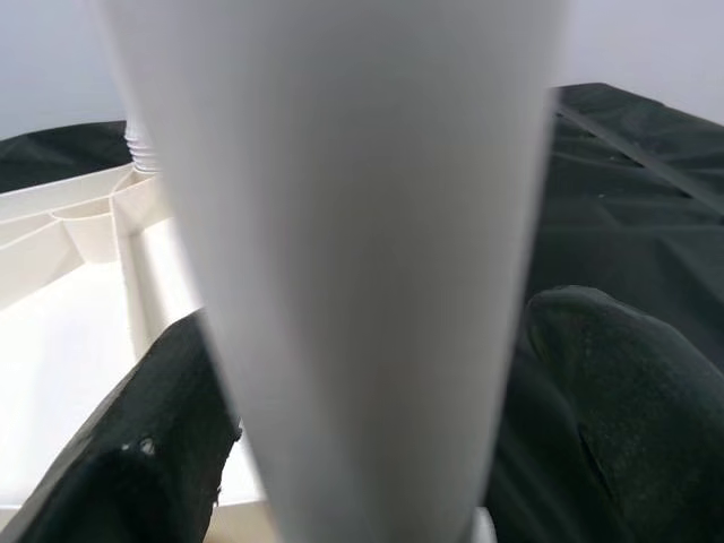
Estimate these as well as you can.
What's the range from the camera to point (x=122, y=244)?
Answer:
It's about 29 centimeters away.
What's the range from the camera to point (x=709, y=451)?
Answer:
It's about 6 centimeters away.
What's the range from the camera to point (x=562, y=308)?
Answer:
It's about 8 centimeters away.
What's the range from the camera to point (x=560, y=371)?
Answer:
It's about 9 centimeters away.
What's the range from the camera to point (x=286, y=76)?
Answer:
It's about 9 centimeters away.
